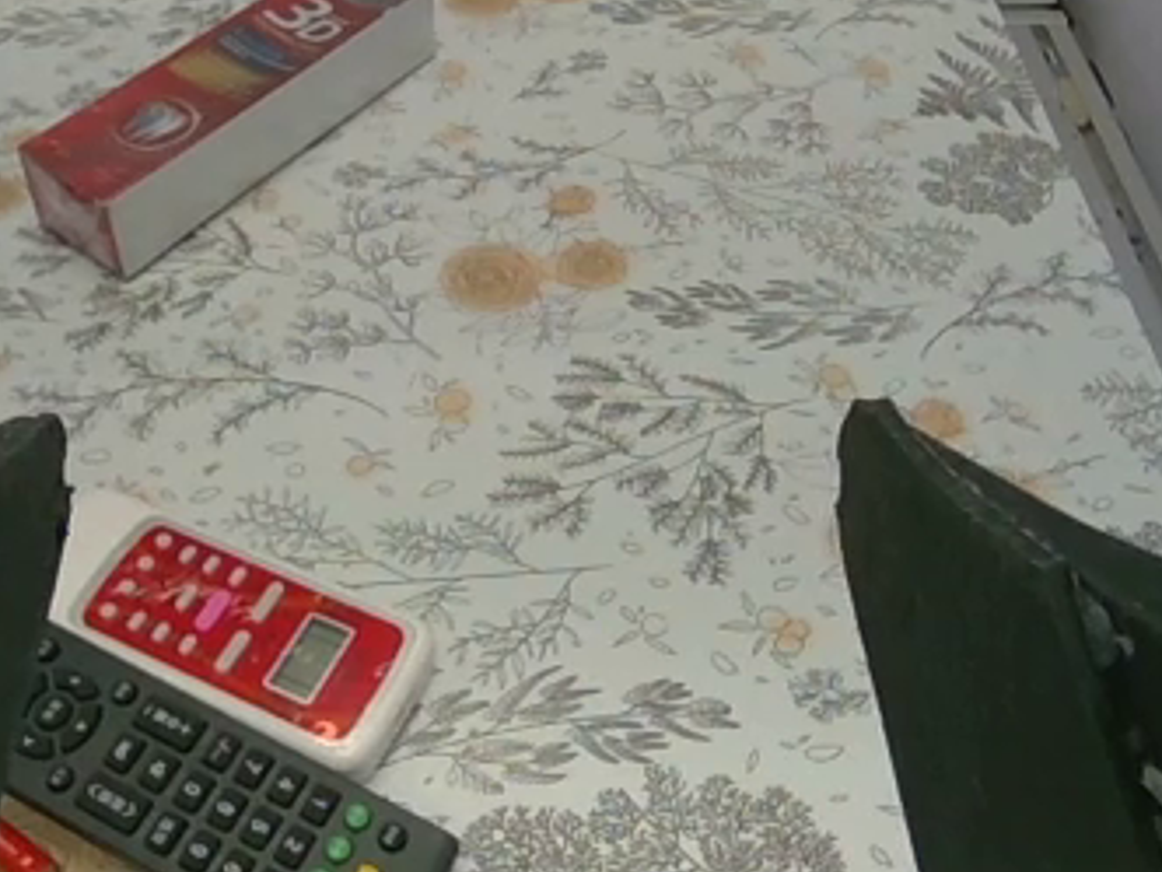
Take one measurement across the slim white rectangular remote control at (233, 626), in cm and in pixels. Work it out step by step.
True size ≈ 4.7 cm
Opposite edges: (201, 703), (262, 562)
Size in the image = √((262 − 201)² + (703 − 562)²) = 154 px
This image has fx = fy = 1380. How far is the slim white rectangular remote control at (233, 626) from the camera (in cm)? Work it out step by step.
Depth = focal length × true size ÷ size in the image = 1380 × 4.7 ÷ 154 = 42.1 cm
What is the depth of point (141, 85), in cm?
57.4
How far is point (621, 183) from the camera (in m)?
0.58
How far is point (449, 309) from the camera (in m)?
0.53
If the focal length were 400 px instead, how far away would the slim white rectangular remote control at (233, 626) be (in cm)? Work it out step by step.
Depth = focal length × true size ÷ size in the image = 400 × 4.7 ÷ 154 = 12.2 cm
